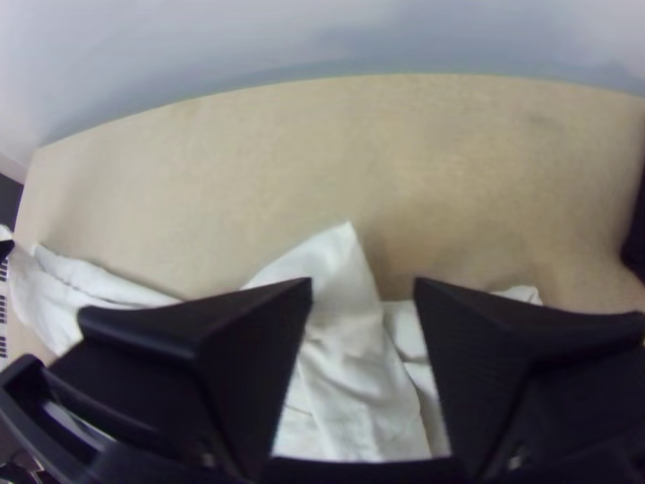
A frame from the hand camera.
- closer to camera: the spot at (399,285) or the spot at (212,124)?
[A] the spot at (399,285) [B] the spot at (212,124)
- A
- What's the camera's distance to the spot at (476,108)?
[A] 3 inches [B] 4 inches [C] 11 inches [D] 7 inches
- D
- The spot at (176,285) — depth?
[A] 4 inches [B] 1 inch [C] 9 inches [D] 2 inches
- C
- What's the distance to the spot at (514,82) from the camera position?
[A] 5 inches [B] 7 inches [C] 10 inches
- B
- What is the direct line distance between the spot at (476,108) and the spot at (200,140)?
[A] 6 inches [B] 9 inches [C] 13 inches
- B
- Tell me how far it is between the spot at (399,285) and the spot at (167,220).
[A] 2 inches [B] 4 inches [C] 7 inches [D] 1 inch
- C
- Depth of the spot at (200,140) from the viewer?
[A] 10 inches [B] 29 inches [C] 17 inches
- A
